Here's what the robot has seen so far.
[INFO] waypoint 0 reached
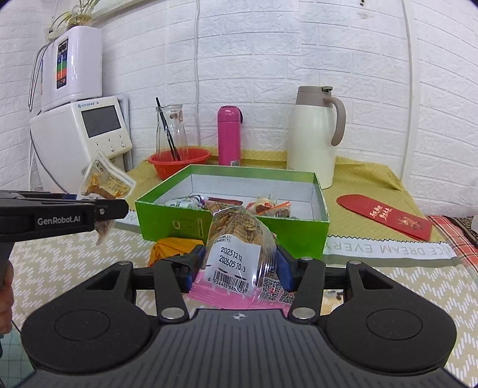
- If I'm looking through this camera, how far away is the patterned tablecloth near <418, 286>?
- 21.4 cm
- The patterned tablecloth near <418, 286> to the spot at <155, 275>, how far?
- 32.5 cm
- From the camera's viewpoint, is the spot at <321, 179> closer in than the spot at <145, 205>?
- No
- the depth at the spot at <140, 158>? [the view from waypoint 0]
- 80.4 cm
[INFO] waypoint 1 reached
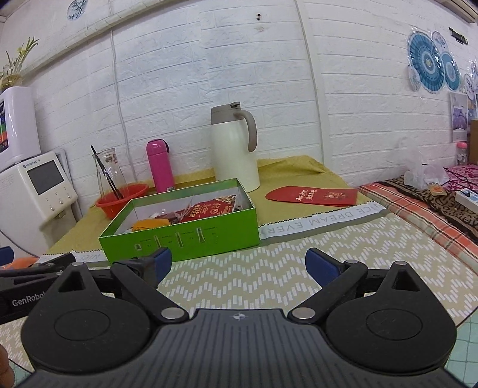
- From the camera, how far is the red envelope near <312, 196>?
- 53.2 cm
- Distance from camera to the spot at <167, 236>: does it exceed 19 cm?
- Yes
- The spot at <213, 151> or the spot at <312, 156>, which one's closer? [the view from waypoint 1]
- The spot at <213, 151>
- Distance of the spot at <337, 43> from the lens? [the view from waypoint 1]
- 62.0 cm
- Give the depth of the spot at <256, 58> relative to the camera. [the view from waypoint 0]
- 56.8 cm
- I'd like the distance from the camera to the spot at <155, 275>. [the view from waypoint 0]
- 7.9 cm
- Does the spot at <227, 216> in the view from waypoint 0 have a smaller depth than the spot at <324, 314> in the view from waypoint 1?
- No
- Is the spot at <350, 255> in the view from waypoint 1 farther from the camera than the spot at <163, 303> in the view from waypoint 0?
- Yes
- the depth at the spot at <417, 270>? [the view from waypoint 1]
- 22.1 cm
